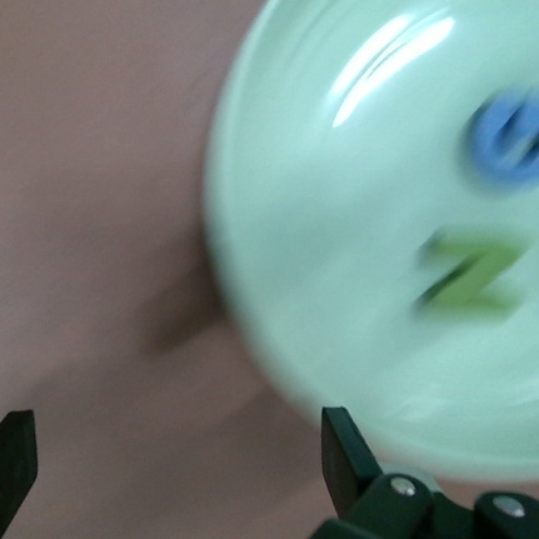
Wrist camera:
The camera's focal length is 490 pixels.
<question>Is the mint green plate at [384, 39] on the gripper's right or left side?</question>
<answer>Right</answer>
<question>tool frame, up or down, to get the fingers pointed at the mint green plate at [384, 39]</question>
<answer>Up</answer>
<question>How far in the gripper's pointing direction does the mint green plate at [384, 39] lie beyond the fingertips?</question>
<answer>1.4 centimeters</answer>
